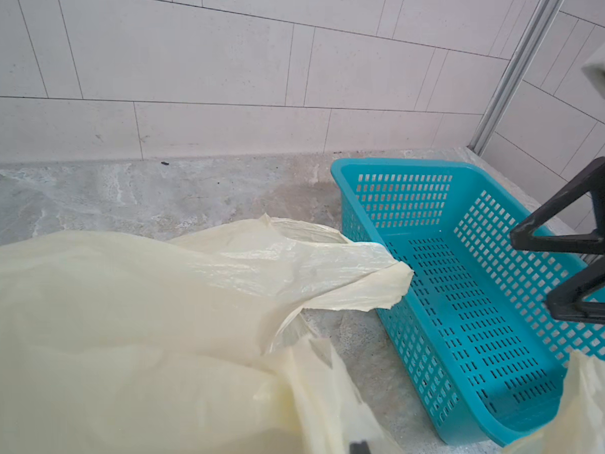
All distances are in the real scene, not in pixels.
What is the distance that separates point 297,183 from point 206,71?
0.687 feet

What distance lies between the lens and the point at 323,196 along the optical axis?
1.922 feet

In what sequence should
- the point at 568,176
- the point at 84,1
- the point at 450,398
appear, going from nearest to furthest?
the point at 450,398 < the point at 84,1 < the point at 568,176

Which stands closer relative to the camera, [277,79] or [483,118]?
[277,79]

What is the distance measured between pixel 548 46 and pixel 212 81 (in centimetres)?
75.0

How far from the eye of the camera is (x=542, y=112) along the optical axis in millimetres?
771

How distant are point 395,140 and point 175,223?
20.68 inches

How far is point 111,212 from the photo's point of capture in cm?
46.5

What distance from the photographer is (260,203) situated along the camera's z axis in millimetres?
539

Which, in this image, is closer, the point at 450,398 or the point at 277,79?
the point at 450,398

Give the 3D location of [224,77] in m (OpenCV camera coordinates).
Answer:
(-0.119, -0.219, 0.573)

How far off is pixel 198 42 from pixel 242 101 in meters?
0.10

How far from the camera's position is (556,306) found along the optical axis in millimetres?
180

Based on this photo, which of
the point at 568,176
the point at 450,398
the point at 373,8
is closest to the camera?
the point at 450,398

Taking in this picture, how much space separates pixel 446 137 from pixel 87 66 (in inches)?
28.60

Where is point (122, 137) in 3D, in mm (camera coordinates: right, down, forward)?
(-271, -125, 565)

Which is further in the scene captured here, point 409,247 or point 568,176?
point 568,176

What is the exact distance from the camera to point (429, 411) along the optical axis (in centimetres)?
32.3

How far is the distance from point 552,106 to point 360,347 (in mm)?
751

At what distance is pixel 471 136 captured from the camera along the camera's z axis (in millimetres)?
864

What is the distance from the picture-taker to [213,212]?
503 mm

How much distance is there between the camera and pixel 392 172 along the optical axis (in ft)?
1.66

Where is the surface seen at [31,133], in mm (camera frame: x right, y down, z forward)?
(-366, -118, 523)
